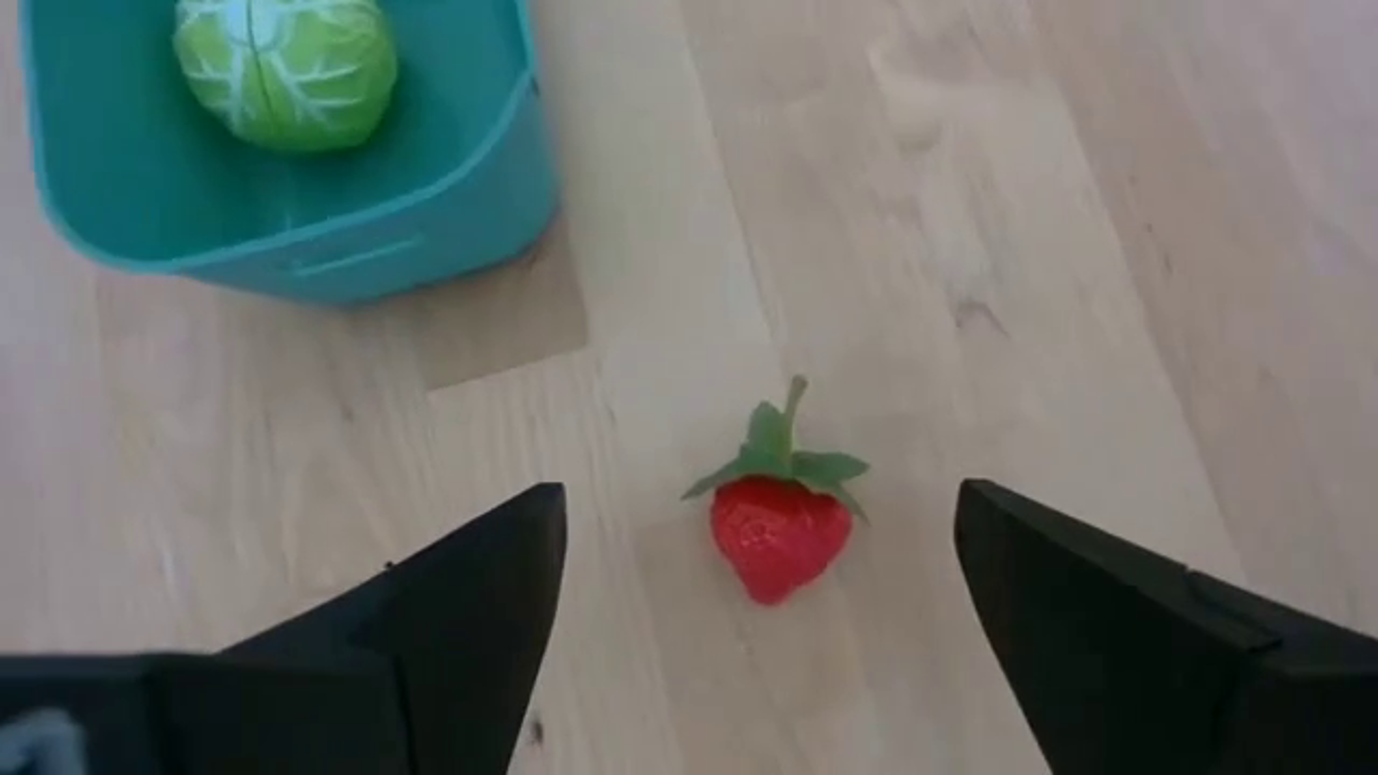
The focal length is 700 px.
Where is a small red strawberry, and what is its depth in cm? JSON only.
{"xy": [786, 506], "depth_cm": 14.5}
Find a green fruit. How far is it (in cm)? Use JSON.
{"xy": [289, 61], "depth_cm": 16.1}
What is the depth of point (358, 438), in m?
0.178
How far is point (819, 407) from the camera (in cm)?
17.0
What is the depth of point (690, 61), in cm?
19.0
